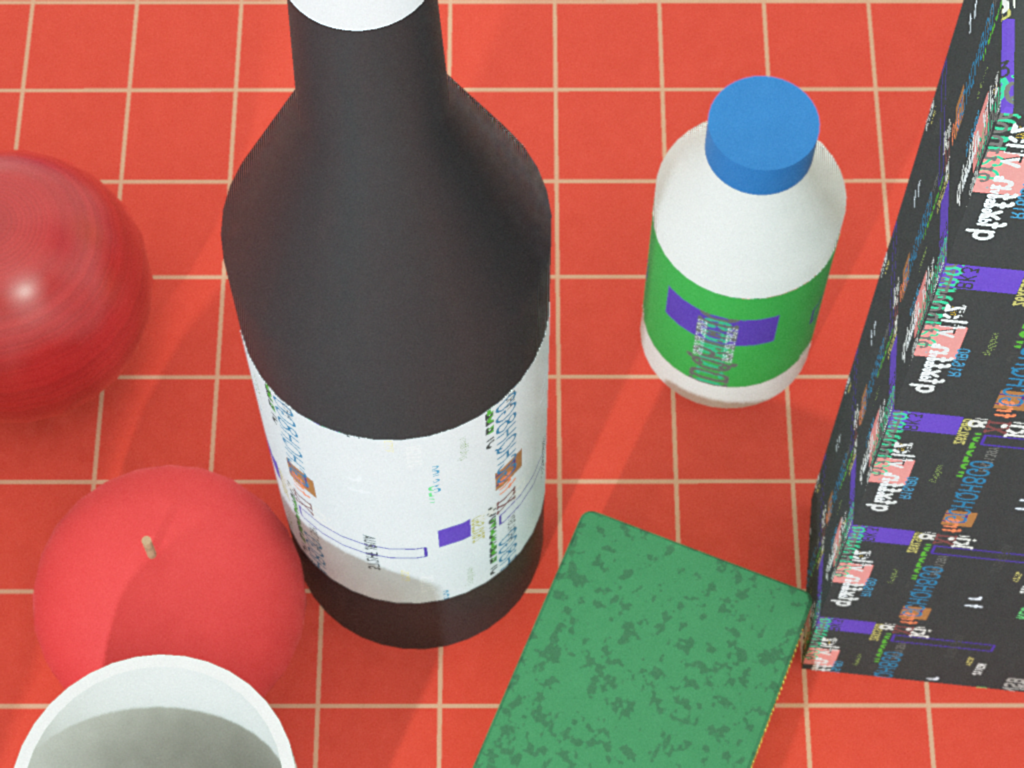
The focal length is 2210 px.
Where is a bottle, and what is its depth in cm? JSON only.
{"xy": [741, 246], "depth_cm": 61.0}
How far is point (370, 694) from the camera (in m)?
0.651
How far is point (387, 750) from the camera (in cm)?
64.4
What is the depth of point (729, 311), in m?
0.634
